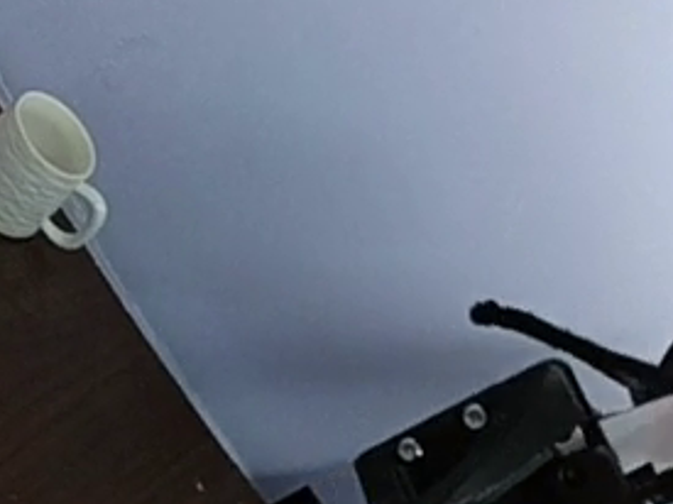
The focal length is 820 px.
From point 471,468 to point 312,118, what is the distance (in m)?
0.596

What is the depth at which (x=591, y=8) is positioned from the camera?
67.0cm

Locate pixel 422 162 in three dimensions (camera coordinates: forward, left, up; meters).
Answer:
(0.735, -0.076, 0.080)

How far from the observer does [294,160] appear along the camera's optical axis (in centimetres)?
76.9

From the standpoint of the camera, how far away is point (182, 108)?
791 millimetres

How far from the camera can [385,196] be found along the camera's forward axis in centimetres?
75.0

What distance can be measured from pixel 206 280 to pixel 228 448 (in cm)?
18.0

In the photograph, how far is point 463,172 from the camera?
726 millimetres

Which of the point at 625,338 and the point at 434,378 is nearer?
the point at 625,338

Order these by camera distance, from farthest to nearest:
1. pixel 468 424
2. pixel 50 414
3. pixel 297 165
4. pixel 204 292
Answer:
pixel 204 292, pixel 297 165, pixel 50 414, pixel 468 424

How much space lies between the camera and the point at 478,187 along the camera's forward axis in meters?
0.726

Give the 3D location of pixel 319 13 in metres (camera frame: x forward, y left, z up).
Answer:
(0.738, 0.020, 0.218)

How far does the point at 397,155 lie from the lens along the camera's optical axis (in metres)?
0.741

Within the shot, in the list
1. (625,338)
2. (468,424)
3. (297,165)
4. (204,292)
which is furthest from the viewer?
(204,292)

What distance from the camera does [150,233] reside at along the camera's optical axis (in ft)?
2.696

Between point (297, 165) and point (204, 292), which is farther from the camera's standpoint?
point (204, 292)

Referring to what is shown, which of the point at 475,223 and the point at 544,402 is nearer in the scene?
the point at 544,402

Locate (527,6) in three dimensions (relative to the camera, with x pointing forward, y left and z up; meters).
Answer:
(0.685, -0.160, 0.217)

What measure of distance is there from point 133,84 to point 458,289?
379 millimetres

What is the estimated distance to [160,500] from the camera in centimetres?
66.0

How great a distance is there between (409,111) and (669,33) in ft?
0.784

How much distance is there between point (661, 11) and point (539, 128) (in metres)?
0.151

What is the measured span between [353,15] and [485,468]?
605mm
